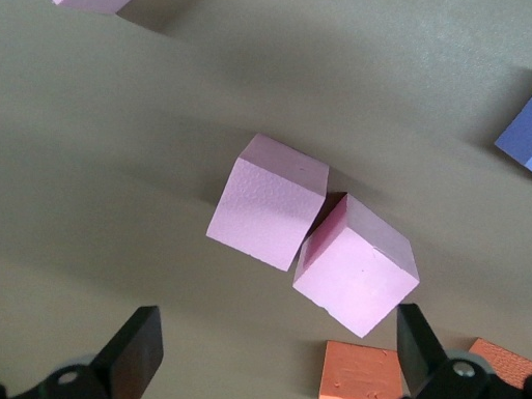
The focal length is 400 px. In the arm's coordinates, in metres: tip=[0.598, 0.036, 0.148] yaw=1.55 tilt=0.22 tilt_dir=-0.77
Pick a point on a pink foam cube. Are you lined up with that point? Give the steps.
Pink foam cube: at (275, 193)
Going straight down, the gripper lands at: (308, 221)
Offset right in the picture ≈ -0.020 m
Offset up in the picture ≈ 0.018 m
Picture right, in the arm's axes = (cos(yaw), sin(yaw)) = (cos(1.55), sin(1.55)) = (0.021, 1.000)
Picture up, in the arm's axes = (-sin(yaw), cos(yaw)) = (-1.000, 0.021)
Move = offset right × picture right + offset up × picture up = -0.020 × (0.021, 1.000) + 0.018 × (-1.000, 0.021) = (-0.018, -0.020) m
Target = tip + move = (0.598, 0.036) + (-0.018, -0.020) = (0.580, 0.016) m
Distance to move = √((-0.018)² + (-0.020)²) = 0.027 m
Lined up (within 0.02 m)? 0.027 ≥ 0.02, so no
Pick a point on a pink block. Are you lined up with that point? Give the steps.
Pink block: at (356, 266)
Going straight down, the gripper lands at: (308, 221)
Offset right in the picture ≈ 0.031 m
Offset up in the picture ≈ -0.032 m
Picture right, in the arm's axes = (cos(yaw), sin(yaw)) = (cos(1.55), sin(1.55)) = (0.021, 1.000)
Picture up, in the arm's axes = (-sin(yaw), cos(yaw)) = (-1.000, 0.021)
Move = offset right × picture right + offset up × picture up = 0.031 × (0.021, 1.000) + (-0.032) × (-1.000, 0.021) = (0.033, 0.030) m
Target = tip + move = (0.598, 0.036) + (0.033, 0.030) = (0.631, 0.066) m
Distance to move = √(0.033² + 0.030²) = 0.045 m
Lined up (within 0.02 m)? 0.045 ≥ 0.02, so no
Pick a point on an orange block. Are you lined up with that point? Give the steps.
Orange block: at (360, 374)
Going straight down, the gripper lands at: (308, 221)
Offset right in the picture ≈ 0.036 m
Offset up in the picture ≈ -0.144 m
Picture right, in the arm's axes = (cos(yaw), sin(yaw)) = (cos(1.55), sin(1.55)) = (0.021, 1.000)
Picture up, in the arm's axes = (-sin(yaw), cos(yaw)) = (-1.000, 0.021)
Move = offset right × picture right + offset up × picture up = 0.036 × (0.021, 1.000) + (-0.144) × (-1.000, 0.021) = (0.145, 0.033) m
Target = tip + move = (0.598, 0.036) + (0.145, 0.033) = (0.743, 0.069) m
Distance to move = √(0.145² + 0.033²) = 0.149 m
Lined up (within 0.02 m)? 0.149 ≥ 0.02, so no
